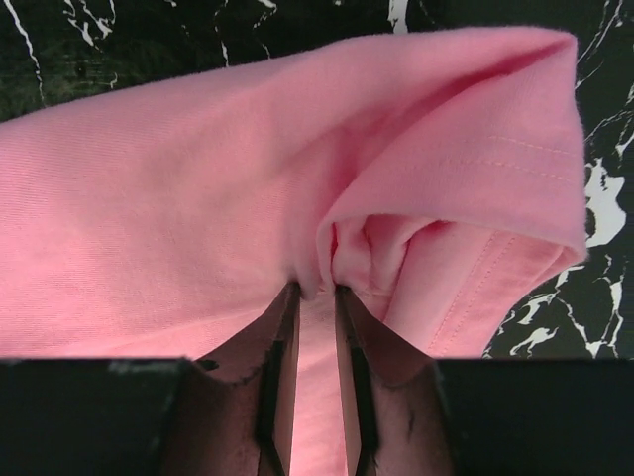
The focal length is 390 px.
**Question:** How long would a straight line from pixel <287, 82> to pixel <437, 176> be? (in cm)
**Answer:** 4.7 cm

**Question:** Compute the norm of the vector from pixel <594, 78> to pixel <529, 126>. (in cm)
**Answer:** 5.6 cm

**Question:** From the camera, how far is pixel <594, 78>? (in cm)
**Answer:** 13.0 cm

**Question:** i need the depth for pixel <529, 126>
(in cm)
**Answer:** 9.9 cm

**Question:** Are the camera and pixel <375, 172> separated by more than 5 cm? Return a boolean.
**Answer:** true

